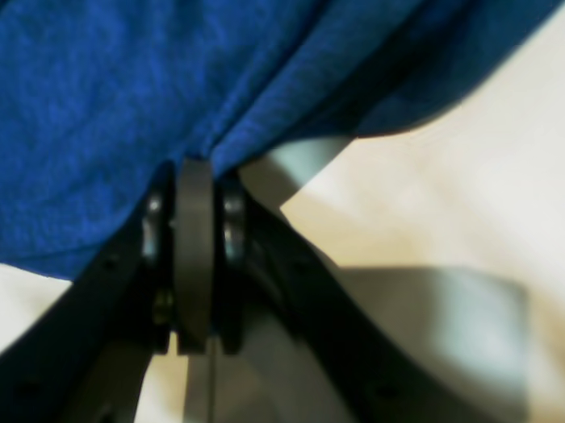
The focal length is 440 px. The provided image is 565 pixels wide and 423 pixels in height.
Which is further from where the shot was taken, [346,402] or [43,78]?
[43,78]

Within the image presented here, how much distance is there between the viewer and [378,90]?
4.33 inches

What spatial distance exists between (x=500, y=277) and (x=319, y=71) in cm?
6.2

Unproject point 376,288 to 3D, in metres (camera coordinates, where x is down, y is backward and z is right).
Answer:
(0.019, -0.114, 0.022)

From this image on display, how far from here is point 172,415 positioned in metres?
0.127

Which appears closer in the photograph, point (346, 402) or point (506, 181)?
point (346, 402)

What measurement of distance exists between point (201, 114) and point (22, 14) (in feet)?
0.215

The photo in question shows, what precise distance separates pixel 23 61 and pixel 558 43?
13.7 cm

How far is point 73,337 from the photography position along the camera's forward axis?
0.061 m

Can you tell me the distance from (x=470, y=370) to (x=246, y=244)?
62 millimetres

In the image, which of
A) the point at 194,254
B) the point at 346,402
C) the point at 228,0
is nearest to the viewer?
the point at 346,402

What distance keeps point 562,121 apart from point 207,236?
3.13 inches

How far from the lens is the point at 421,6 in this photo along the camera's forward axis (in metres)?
0.105

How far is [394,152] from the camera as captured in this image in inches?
4.41

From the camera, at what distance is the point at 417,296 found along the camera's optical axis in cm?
11.2

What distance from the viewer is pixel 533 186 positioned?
107mm

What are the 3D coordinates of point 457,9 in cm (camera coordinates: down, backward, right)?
(-4.4, -10.6, 3.7)

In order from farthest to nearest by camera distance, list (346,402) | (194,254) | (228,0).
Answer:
(228,0), (194,254), (346,402)

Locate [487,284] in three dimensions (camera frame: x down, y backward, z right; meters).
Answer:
(0.017, -0.109, 0.045)

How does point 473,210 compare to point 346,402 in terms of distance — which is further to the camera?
point 473,210

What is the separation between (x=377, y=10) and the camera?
4.10 inches

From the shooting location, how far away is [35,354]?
0.187ft

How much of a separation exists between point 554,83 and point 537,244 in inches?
1.36
